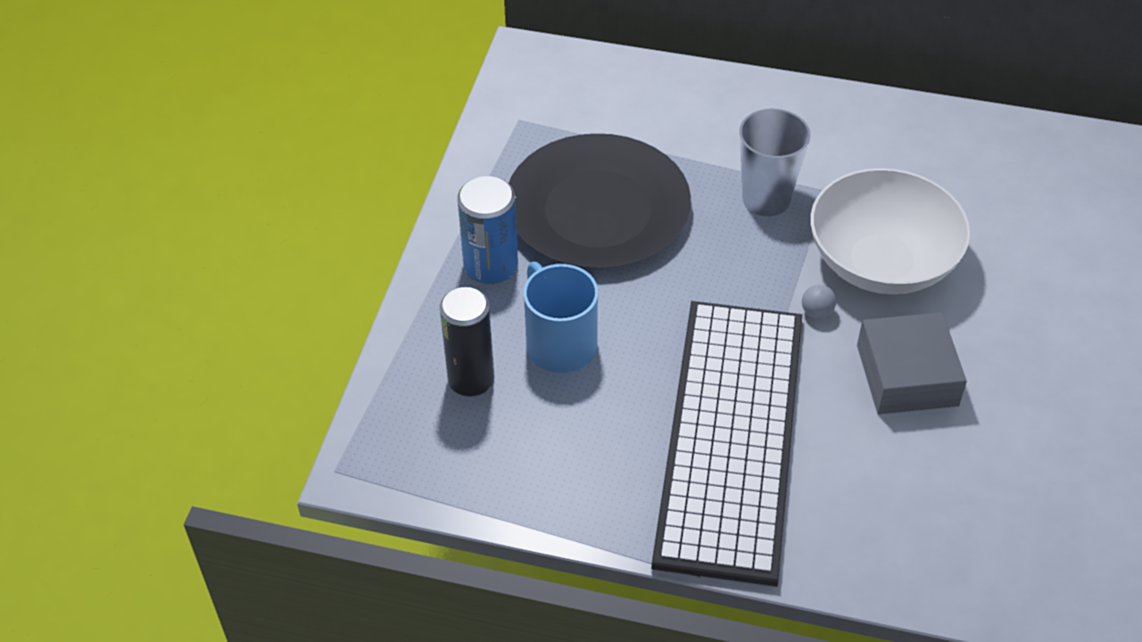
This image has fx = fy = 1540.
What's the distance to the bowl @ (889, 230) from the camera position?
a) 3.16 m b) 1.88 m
b
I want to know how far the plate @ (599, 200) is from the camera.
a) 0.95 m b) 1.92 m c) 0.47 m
b
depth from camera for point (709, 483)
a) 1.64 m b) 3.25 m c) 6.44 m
a
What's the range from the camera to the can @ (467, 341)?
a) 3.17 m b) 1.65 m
b
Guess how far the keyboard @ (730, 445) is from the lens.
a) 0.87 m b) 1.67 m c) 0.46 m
b
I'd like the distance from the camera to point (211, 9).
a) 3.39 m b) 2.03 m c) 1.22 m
a
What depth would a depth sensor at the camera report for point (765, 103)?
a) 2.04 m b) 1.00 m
a
